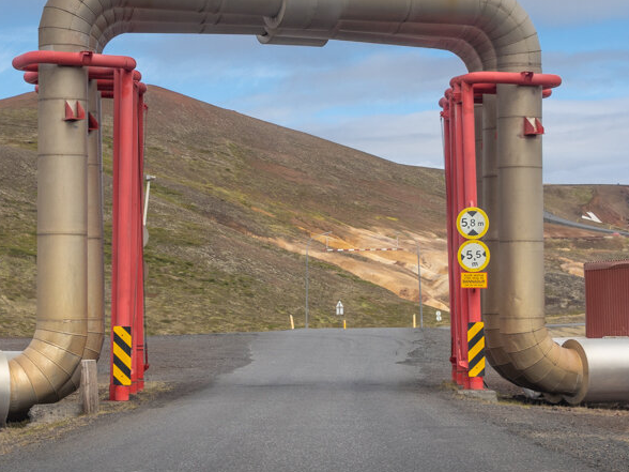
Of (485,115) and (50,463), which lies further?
(485,115)

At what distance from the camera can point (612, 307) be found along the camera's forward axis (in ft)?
97.0

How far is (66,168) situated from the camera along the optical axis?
69.7 ft

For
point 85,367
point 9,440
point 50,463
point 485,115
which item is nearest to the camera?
point 50,463

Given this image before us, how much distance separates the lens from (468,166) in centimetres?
2366

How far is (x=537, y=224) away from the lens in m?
23.8

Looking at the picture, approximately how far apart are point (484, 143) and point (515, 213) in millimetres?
2026

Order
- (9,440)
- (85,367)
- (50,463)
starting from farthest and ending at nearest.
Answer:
1. (85,367)
2. (9,440)
3. (50,463)

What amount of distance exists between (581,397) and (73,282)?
10814 millimetres

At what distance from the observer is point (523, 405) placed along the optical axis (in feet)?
77.2

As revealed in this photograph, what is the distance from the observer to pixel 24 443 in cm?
1657

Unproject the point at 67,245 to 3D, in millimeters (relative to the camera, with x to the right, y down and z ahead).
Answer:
(-4777, 183, 21085)

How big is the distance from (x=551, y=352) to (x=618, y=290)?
6752 mm

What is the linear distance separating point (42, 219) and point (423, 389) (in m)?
9.90

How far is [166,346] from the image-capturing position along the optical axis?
49992 millimetres

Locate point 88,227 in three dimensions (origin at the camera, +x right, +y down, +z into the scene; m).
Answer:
(-4.56, -0.18, 21.94)

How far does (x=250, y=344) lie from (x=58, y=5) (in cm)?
3092

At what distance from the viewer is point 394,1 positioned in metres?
23.4

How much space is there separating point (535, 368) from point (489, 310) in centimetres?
163

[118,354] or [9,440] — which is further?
[118,354]

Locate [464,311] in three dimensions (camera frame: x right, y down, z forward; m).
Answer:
(3.36, 1.68, 24.73)

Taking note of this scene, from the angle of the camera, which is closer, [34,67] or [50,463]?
[50,463]

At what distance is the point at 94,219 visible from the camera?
22465 mm
